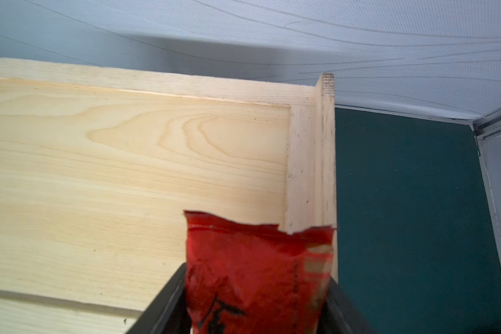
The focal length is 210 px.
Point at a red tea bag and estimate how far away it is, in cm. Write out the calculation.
Location: (256, 282)
Endpoints: (185, 279), (329, 279)
Span in the image = 329 - 185 = 144 px
Real span ≈ 4.8 cm
Depth = focal length · real span / span in the image = 210 · 4.8 / 144 = 7.0 cm
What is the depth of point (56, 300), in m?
0.125
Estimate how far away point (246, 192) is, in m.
0.146
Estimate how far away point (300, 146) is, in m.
0.153
